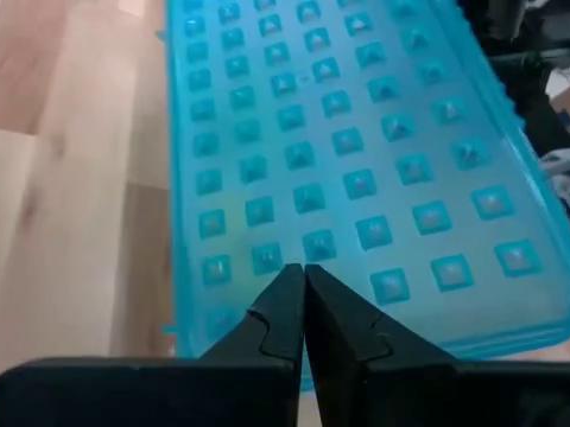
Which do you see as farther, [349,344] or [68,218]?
[68,218]

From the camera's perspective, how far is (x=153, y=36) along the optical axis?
0.864 feet

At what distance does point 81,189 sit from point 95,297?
5.6 centimetres

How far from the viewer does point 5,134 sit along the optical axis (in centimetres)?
18.2

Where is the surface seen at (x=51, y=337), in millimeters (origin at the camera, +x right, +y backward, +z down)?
(-95, -152, 50)

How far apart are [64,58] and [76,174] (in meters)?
0.08

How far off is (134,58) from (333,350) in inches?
9.33

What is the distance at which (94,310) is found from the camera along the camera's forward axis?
0.16 m

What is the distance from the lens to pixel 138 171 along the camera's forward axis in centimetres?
20.7

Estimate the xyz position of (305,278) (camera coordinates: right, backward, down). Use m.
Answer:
(0.005, -0.094, 0.016)

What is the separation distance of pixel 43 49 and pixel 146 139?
0.258 ft

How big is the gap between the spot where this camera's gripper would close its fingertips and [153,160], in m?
0.14

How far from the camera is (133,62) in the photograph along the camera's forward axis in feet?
0.80

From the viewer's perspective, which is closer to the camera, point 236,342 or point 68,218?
point 236,342

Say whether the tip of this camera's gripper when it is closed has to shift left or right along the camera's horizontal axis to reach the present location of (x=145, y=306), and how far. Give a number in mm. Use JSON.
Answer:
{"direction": "left", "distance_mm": 72}

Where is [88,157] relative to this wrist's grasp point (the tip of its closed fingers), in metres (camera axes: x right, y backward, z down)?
(-0.110, -0.088, -0.050)

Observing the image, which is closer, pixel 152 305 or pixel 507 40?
pixel 152 305

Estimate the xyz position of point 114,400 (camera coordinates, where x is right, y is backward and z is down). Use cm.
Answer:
(-1.5, -3.4, 1.7)

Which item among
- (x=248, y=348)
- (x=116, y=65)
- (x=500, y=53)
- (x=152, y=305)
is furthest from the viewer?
(x=500, y=53)

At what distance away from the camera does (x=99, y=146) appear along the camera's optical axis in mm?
203

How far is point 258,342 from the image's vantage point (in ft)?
0.21

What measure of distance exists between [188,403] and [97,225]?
0.17 m

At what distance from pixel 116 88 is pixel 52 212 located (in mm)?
91

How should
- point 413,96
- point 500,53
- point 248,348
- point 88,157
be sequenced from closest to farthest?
point 248,348 → point 413,96 → point 88,157 → point 500,53

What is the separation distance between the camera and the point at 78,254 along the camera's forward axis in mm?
172

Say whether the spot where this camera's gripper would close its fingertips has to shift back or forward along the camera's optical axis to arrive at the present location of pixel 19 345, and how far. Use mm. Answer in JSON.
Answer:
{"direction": "forward", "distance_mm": 36}

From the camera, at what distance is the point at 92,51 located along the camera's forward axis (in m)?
0.23
